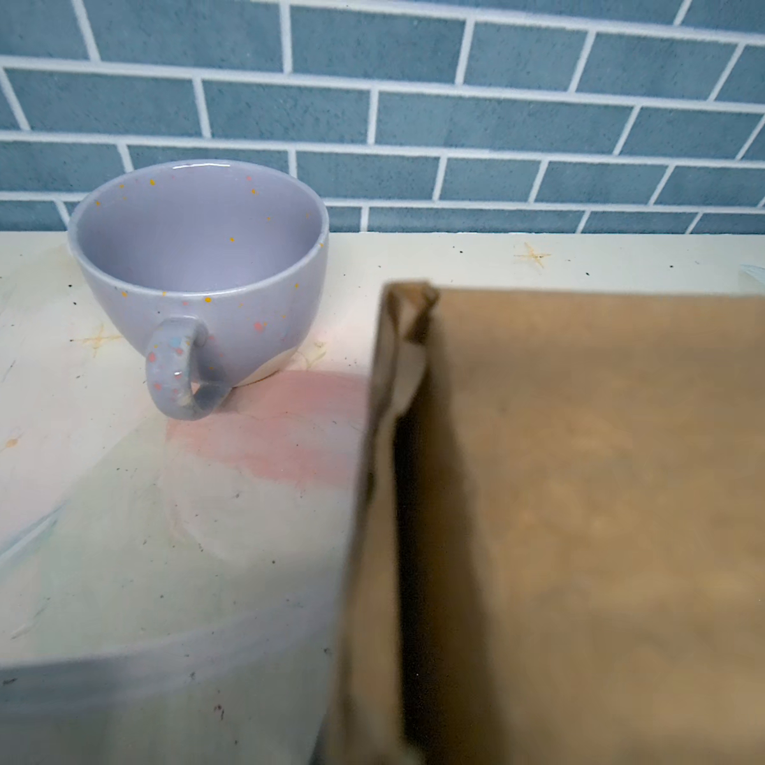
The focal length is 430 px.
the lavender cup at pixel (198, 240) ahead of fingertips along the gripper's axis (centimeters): 22.0
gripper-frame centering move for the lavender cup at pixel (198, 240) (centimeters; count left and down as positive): [+10.2, -6.0]
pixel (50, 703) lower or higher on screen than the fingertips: lower
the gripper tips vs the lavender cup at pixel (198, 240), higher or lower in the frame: lower
